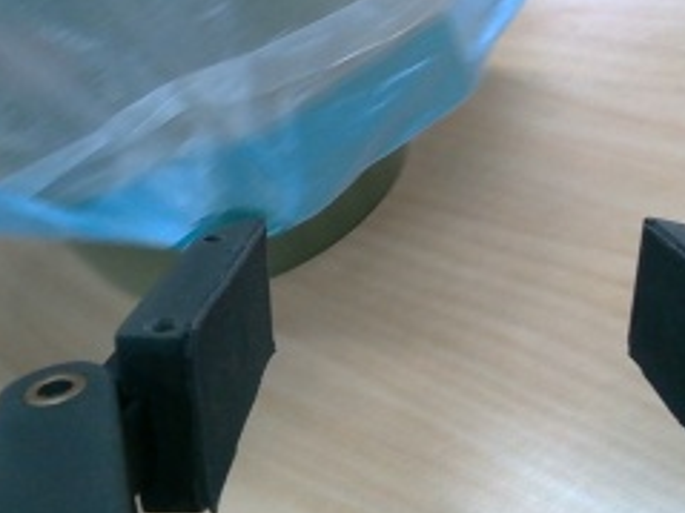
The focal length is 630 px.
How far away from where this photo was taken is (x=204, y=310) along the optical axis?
7.6cm

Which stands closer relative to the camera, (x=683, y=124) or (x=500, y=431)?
(x=500, y=431)

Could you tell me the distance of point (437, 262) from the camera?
0.228 metres

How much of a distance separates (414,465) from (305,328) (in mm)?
68

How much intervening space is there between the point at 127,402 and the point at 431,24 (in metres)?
0.120

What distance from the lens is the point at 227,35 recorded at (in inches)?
5.63

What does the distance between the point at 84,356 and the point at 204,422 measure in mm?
193

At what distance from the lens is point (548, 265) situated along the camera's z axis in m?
0.210

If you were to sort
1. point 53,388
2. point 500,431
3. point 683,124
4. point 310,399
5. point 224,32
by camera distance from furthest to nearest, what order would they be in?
point 683,124, point 310,399, point 500,431, point 224,32, point 53,388

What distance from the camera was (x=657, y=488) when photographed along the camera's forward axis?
150mm

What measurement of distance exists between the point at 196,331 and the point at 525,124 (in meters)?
0.231

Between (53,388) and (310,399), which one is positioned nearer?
(53,388)

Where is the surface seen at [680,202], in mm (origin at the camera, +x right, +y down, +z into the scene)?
(120, -19, 211)

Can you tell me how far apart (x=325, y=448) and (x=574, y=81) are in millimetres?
204

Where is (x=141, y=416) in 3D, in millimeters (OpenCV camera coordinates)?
(-22, 18, 72)

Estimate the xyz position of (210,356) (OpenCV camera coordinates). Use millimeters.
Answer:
(-16, 12, 77)

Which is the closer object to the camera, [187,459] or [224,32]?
[187,459]

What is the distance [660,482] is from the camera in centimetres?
15.1

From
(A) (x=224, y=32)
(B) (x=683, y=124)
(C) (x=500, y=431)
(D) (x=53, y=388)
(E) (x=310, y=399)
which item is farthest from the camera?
(B) (x=683, y=124)

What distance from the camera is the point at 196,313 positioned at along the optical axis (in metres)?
0.075

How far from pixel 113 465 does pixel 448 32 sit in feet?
0.443

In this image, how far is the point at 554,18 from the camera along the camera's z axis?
33.1 centimetres

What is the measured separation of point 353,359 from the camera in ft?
0.682
